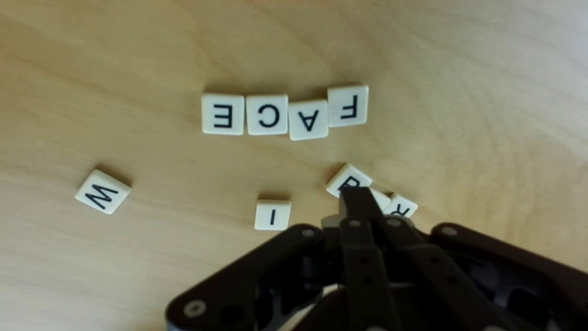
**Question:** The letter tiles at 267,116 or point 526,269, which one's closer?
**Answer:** point 526,269

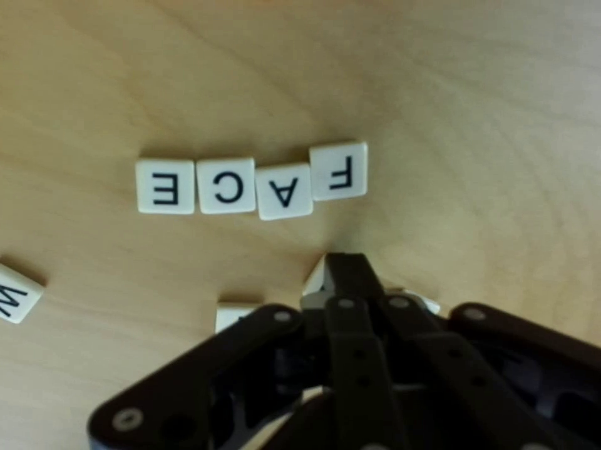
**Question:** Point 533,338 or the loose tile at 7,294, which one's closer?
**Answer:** point 533,338

